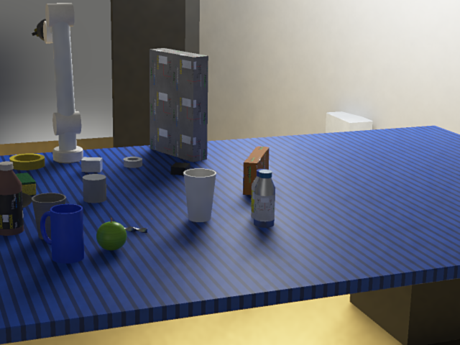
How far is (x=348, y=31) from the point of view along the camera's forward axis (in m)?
5.30

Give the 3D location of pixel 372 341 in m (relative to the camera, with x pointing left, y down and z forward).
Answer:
(-0.580, 0.688, 3.499)

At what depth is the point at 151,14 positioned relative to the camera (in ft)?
12.91

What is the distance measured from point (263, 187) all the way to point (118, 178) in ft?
1.81

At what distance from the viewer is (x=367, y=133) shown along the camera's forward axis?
9.750 feet

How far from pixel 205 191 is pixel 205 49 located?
473.1cm

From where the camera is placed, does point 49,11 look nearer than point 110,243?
No

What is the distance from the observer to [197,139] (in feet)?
8.34

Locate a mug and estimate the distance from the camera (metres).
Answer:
(65, 233), 1.737 metres

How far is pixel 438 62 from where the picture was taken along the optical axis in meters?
4.76

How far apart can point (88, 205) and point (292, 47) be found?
383.5cm

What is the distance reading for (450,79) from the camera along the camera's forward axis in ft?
15.46

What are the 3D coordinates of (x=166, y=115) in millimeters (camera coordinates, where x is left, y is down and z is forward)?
(193, -173, 2609)

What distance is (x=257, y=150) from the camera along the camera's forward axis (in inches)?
92.24

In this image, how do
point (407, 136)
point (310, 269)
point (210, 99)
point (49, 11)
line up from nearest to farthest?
point (310, 269) < point (49, 11) < point (407, 136) < point (210, 99)

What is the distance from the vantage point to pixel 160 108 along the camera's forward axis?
2.62m

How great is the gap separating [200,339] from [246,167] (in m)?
1.45

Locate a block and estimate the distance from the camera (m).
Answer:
(91, 164), 2.421 m
